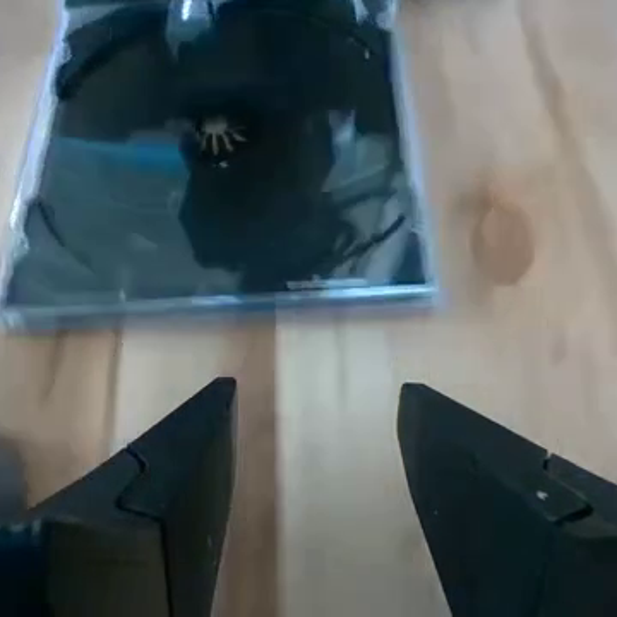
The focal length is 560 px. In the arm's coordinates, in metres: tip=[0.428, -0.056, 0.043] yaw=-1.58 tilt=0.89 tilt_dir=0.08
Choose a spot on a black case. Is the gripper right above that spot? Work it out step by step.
Black case: at (223, 172)
Going straight down, the gripper lands at: (333, 453)
Error right in the picture ≈ -0.029 m
Error up in the picture ≈ 0.085 m
Picture right, in the arm's axes = (cos(yaw), sin(yaw)) = (cos(-1.58), sin(-1.58)) = (-0.009, -1.000)
Picture up, in the arm's axes = (-sin(yaw), cos(yaw)) = (1.000, -0.009)
Move = error right × picture right + error up × picture up = -0.029 × (-0.009, -1.000) + 0.085 × (1.000, -0.009) = (0.085, 0.028) m
Goal = tip + move = (0.428, -0.056) + (0.085, 0.028) = (0.513, -0.028) m
Length of the move = √(0.085² + 0.028²) = 0.089 m
Lined up (within 0.02 m)? 0.089 ≥ 0.02, so no
